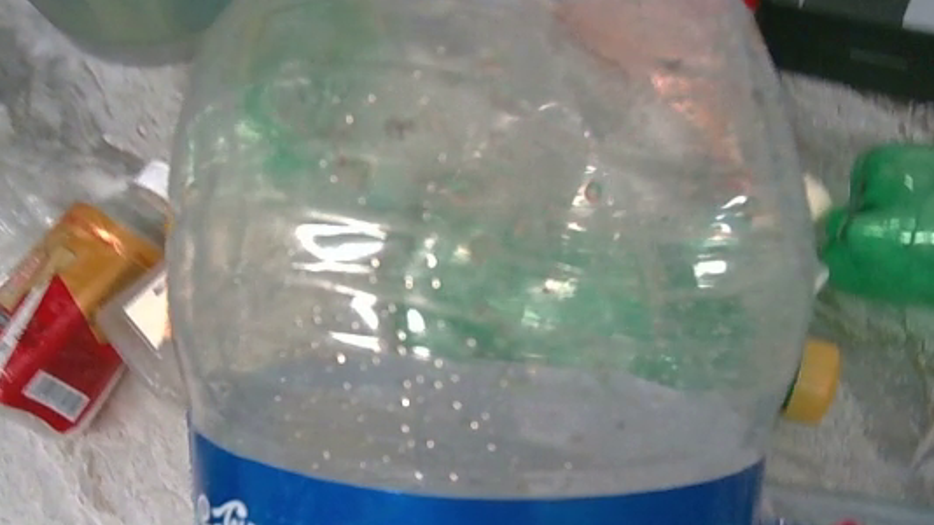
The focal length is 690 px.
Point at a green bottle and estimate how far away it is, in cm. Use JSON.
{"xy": [910, 235], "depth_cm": 23.5}
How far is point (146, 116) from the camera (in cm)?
40.0
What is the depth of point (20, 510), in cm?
31.5
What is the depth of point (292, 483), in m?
0.038
